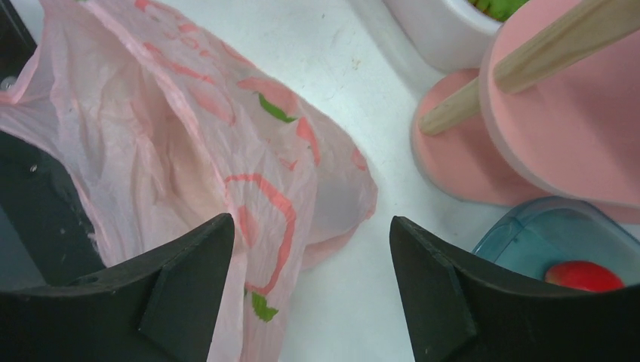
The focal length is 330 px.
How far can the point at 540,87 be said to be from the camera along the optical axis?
0.260m

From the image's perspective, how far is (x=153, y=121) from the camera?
35.7cm

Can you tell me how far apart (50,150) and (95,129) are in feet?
0.137

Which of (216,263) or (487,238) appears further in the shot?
(487,238)

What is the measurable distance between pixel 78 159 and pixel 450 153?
41.8cm

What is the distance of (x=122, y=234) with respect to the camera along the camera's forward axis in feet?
0.976

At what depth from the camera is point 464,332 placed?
0.247 feet

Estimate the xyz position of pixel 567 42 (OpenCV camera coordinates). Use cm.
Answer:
(14.8, -8.2, 19.1)

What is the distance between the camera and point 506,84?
9.87 inches

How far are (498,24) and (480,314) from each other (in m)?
0.335

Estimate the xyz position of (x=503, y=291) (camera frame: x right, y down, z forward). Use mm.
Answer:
(35, 21, 62)

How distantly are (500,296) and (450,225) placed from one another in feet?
1.345

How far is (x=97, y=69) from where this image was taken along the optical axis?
1.009ft

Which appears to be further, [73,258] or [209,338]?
[73,258]

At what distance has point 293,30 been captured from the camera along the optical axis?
454 mm

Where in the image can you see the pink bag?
(173, 136)

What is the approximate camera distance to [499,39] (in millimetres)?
262

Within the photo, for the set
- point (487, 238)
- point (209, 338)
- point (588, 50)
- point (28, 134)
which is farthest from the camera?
point (487, 238)
